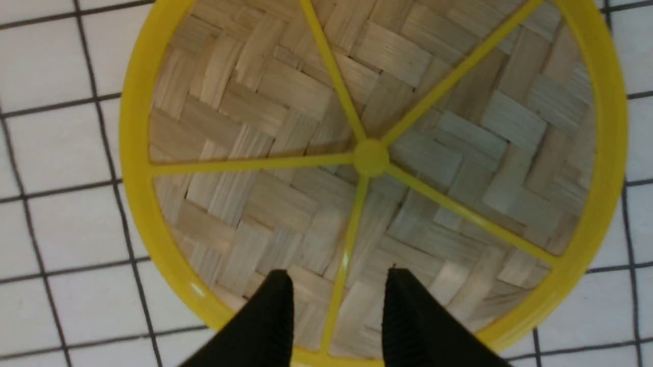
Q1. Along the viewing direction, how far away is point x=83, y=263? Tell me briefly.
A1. Looking through the camera, point x=83, y=263 is about 199 mm away.

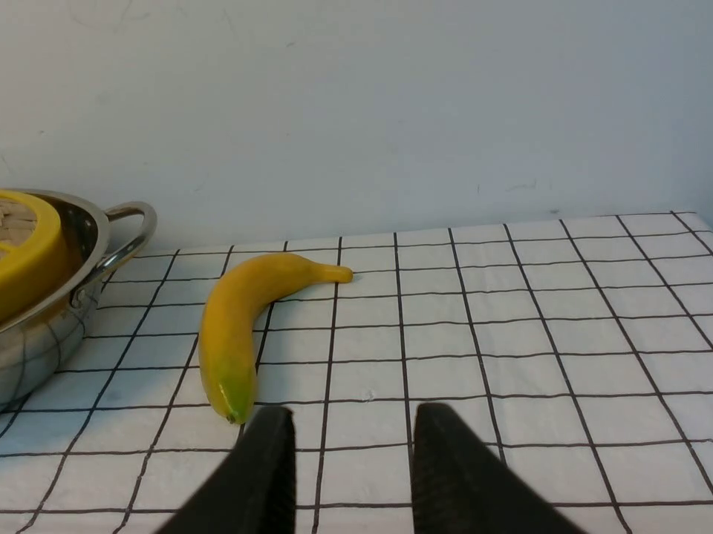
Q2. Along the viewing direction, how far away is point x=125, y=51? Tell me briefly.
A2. Looking through the camera, point x=125, y=51 is about 494 mm away.

